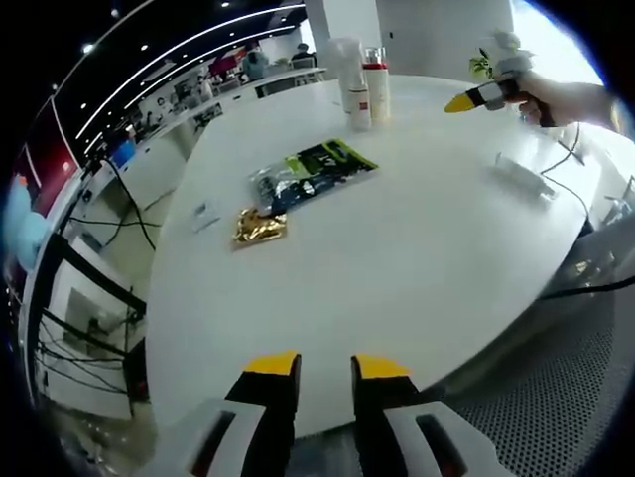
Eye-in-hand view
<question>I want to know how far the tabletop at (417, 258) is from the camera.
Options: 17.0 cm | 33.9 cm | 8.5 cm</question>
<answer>17.0 cm</answer>
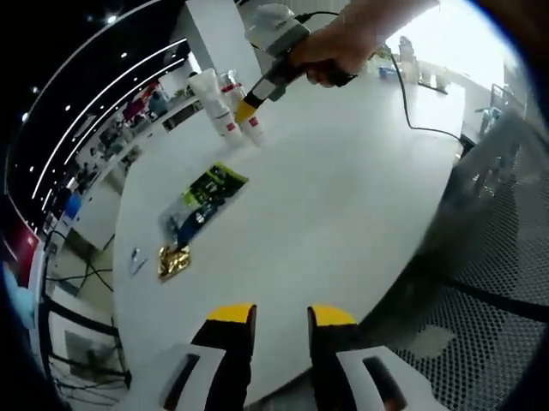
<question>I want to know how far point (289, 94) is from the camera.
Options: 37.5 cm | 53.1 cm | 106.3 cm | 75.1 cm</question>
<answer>53.1 cm</answer>
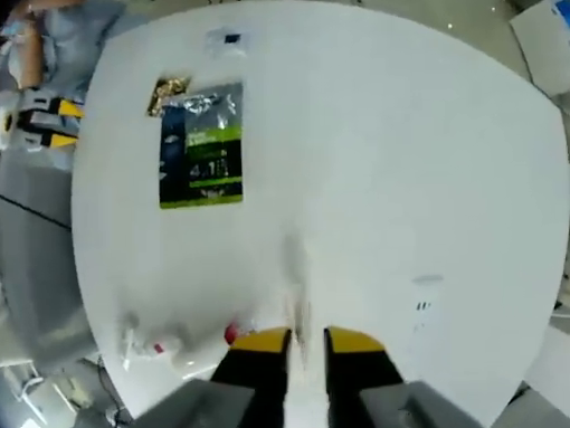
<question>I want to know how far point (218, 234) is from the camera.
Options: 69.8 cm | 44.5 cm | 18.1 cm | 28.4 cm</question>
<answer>28.4 cm</answer>
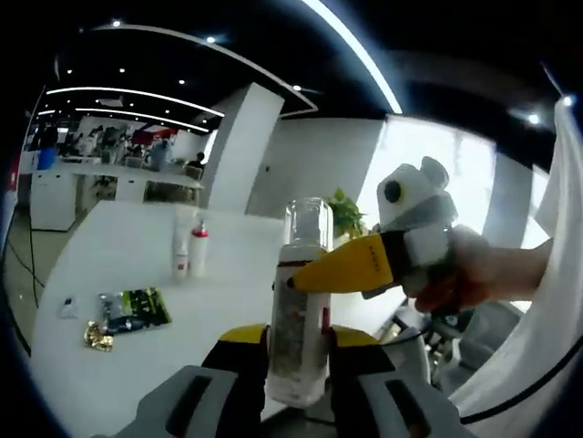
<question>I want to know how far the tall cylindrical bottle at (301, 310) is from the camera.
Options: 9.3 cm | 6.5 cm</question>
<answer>9.3 cm</answer>
